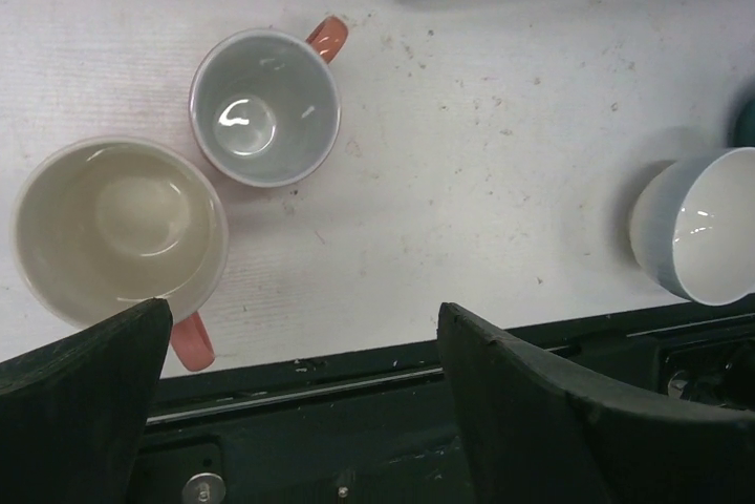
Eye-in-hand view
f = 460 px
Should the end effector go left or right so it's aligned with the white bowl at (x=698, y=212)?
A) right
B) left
A) right
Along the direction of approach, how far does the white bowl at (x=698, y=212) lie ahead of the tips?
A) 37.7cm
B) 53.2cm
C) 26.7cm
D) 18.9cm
D) 18.9cm
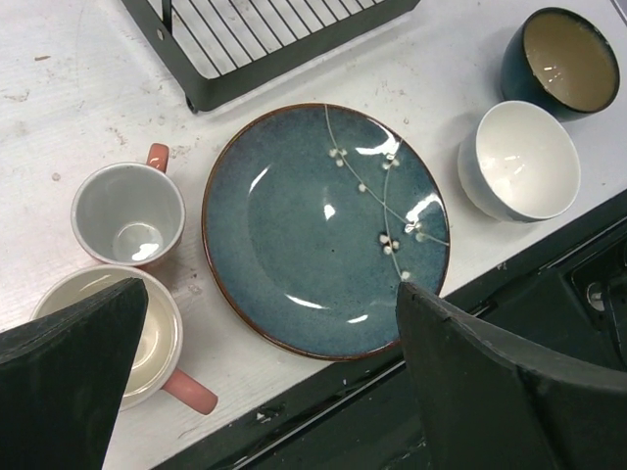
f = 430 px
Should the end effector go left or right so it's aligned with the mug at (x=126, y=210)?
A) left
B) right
A) left
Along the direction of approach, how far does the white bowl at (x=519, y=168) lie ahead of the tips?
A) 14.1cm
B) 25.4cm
B) 25.4cm
